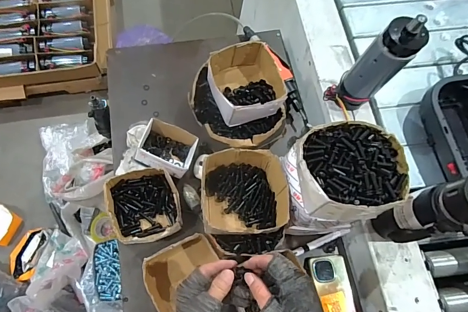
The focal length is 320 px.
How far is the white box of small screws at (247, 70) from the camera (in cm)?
69.9
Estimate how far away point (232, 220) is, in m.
0.566
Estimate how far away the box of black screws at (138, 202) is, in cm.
67.9
